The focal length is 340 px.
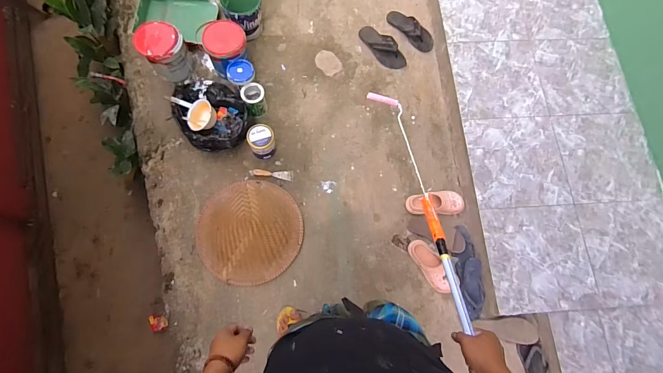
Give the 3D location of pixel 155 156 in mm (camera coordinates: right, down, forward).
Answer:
(-774, -130, 1493)

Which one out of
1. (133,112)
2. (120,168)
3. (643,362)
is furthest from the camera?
(120,168)

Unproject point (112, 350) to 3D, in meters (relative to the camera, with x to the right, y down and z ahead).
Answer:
(-1.336, 1.001, 2.073)

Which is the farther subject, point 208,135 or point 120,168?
point 120,168

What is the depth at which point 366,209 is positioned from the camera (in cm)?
147.1

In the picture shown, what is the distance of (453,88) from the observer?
153.4cm

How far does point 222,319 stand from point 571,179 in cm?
150.2

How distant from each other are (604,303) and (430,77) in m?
1.174

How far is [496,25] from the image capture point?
161.9 centimetres

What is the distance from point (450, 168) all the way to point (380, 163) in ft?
1.057

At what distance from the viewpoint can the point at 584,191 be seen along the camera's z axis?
1.402 meters

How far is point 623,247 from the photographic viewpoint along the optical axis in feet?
4.381

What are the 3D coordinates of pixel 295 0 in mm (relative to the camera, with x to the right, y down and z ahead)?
(-187, -971, 1775)

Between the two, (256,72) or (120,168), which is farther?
(120,168)

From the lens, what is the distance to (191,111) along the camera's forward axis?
4.910 feet

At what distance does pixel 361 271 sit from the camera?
1387mm

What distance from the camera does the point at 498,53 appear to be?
62.14 inches

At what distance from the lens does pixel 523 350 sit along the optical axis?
51.15 inches

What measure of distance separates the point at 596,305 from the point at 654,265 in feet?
0.976

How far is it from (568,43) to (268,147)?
4.869ft

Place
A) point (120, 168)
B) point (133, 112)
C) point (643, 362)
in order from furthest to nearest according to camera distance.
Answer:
point (120, 168) → point (133, 112) → point (643, 362)

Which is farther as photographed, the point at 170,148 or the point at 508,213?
the point at 170,148

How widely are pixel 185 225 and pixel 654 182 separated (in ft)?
6.330
